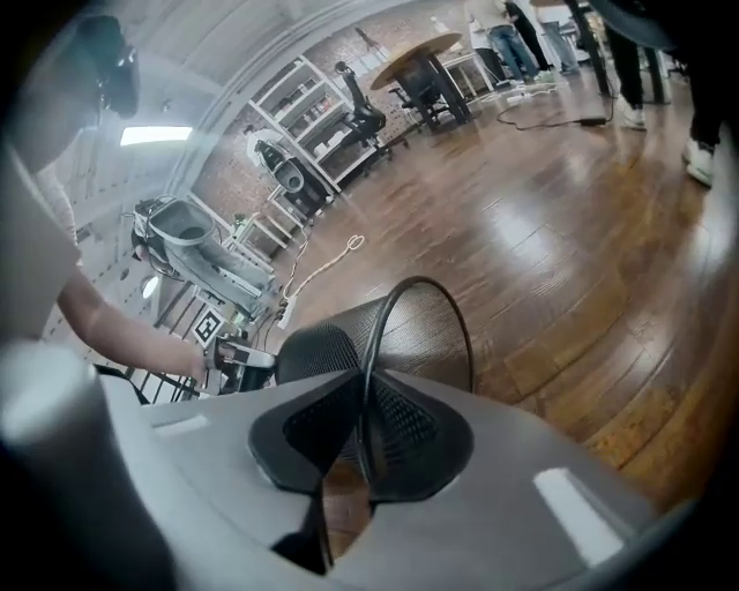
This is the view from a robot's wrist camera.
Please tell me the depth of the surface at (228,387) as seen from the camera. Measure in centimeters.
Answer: 25.5cm
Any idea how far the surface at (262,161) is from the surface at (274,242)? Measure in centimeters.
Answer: 150.4cm
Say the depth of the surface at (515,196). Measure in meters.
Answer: 0.337m
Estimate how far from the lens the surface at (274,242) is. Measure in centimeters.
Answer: 288.7cm
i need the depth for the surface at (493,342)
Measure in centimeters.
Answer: 23.1cm
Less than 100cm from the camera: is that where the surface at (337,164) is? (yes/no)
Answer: no
